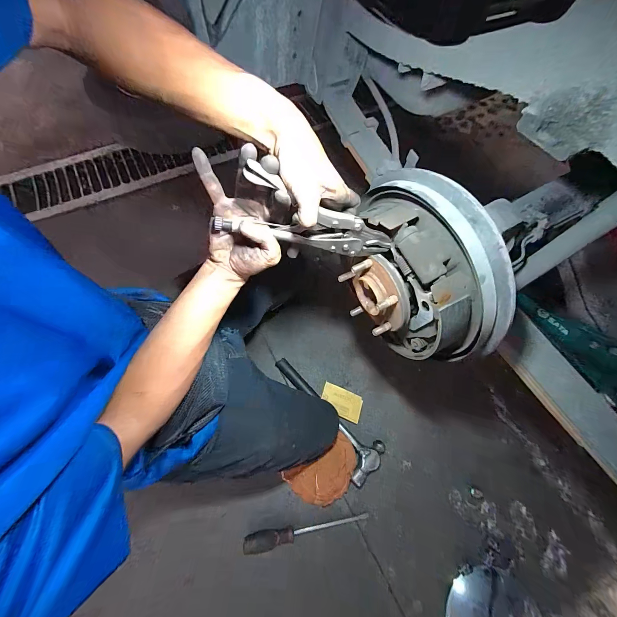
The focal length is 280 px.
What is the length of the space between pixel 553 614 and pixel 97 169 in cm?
187.6

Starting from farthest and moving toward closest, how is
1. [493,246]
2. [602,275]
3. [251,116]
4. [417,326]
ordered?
[602,275], [417,326], [493,246], [251,116]

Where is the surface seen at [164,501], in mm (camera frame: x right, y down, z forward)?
(-326, 437, 638)

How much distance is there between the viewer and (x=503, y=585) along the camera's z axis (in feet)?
1.956

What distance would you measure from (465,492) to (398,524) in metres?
0.190

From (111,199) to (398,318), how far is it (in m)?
1.152

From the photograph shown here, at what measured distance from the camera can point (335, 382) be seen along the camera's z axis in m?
0.796

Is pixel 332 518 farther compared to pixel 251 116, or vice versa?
pixel 332 518

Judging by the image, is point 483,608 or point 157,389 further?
point 483,608

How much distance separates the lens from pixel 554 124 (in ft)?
1.015

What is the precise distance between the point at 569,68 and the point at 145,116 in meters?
1.491

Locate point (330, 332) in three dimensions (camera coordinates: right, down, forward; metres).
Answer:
(0.070, 0.076, 0.893)

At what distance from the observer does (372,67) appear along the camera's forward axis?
59.6 cm

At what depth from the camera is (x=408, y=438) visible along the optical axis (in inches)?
29.64

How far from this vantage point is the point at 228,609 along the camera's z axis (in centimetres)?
40.5

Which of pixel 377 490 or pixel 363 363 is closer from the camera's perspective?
pixel 377 490

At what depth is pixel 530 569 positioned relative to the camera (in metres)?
0.620

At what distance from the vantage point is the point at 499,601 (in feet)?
1.908

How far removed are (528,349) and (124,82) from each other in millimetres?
659

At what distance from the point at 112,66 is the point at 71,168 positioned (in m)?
1.172

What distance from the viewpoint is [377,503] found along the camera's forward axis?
0.672 meters

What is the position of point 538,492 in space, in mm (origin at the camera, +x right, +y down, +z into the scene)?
(565, 453, 694)

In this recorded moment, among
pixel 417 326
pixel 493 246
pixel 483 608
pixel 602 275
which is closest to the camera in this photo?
pixel 493 246
